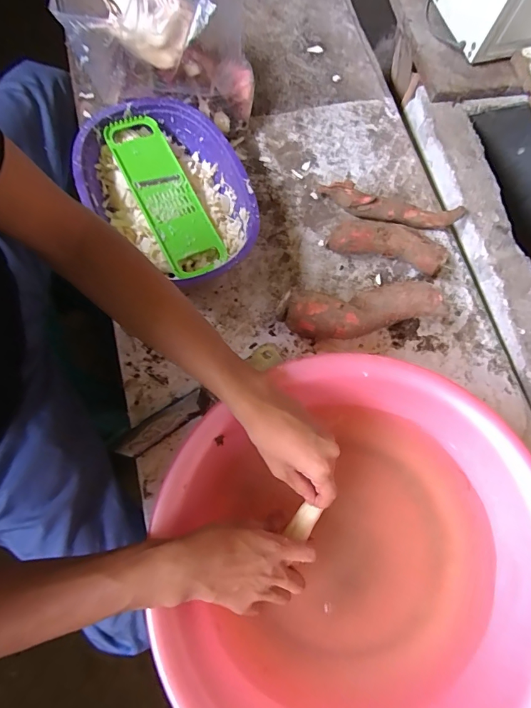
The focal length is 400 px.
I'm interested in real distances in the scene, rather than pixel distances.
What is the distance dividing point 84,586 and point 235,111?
65.5 centimetres

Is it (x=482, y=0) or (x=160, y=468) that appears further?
(x=482, y=0)

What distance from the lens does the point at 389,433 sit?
1.667 feet

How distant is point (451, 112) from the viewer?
0.70 meters

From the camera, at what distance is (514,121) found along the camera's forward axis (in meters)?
0.75

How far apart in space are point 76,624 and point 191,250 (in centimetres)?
43.2

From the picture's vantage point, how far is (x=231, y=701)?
37.4 centimetres

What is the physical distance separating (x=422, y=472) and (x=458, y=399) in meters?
0.12

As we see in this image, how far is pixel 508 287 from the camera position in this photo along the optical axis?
605mm

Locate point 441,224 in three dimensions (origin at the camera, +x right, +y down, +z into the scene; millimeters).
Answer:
(277, -204, 631)

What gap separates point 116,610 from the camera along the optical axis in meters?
0.34

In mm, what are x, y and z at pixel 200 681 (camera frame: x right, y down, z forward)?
(-59, 299, 365)

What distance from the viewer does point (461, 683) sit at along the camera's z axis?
41.0 centimetres

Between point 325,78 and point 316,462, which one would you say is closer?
point 316,462

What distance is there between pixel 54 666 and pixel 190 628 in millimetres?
795

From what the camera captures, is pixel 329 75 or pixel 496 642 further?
pixel 329 75

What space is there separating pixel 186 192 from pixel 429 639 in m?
0.64

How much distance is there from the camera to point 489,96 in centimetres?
70.8

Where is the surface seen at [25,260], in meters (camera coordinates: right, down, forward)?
(-0.333, -0.130, 0.555)

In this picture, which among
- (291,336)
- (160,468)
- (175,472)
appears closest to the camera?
(175,472)

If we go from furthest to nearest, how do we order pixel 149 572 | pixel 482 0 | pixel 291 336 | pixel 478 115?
pixel 478 115
pixel 482 0
pixel 291 336
pixel 149 572

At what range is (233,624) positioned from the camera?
0.43 m

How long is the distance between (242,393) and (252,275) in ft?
0.83
